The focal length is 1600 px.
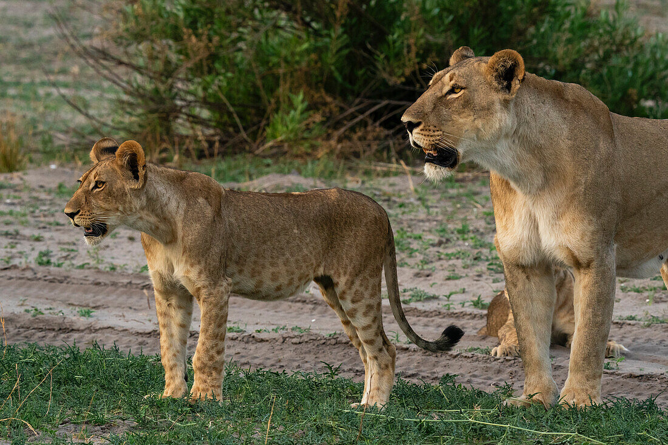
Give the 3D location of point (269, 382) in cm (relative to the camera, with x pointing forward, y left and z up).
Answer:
(867, 35, -87)

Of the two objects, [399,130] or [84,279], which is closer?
[84,279]

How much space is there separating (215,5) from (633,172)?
14100 millimetres

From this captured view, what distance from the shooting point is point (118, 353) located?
9.88 m

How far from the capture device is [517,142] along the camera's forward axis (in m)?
8.05

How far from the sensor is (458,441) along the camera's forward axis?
22.8 feet

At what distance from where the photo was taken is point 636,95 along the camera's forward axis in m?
21.7

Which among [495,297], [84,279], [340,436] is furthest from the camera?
[84,279]

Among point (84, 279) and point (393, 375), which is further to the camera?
point (84, 279)

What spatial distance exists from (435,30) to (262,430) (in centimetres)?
1474

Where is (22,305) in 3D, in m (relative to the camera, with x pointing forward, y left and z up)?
(12.52, 2.44, -0.65)

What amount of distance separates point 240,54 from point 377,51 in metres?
2.66

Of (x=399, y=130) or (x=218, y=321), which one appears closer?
(x=218, y=321)

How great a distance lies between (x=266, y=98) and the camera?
23.6 m

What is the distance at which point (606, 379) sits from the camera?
9617 mm

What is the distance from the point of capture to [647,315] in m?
12.0

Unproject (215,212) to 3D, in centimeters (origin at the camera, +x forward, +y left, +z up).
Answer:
(827, 61, 5)

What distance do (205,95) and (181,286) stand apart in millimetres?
15692

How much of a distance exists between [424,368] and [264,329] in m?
1.76

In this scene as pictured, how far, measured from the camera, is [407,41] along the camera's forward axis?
69.8ft

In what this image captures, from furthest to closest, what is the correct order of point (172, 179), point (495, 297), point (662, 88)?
1. point (662, 88)
2. point (495, 297)
3. point (172, 179)

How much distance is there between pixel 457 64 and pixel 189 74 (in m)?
15.9

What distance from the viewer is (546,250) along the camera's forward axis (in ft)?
26.2
